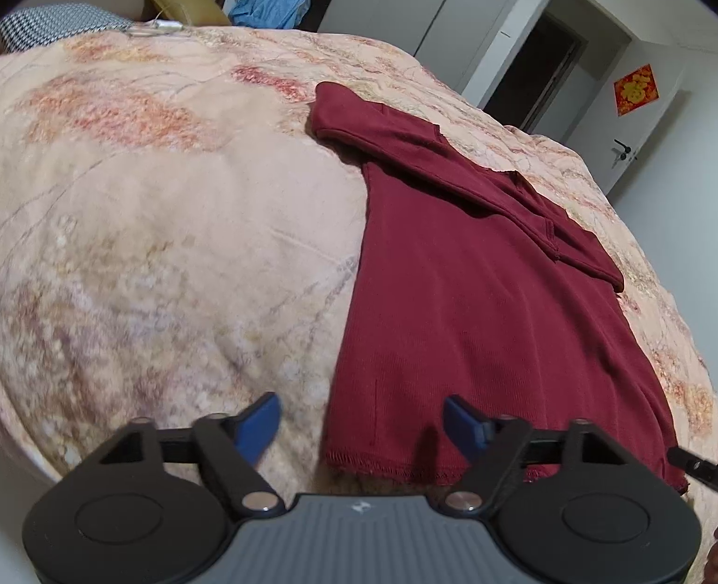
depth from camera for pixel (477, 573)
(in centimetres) 3.8 cm
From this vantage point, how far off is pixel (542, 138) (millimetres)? 1487 mm
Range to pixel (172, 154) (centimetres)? 21.4 cm
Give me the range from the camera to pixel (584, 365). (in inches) 9.4 in
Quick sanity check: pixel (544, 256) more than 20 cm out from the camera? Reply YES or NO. YES
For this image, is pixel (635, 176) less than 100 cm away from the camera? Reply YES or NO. NO
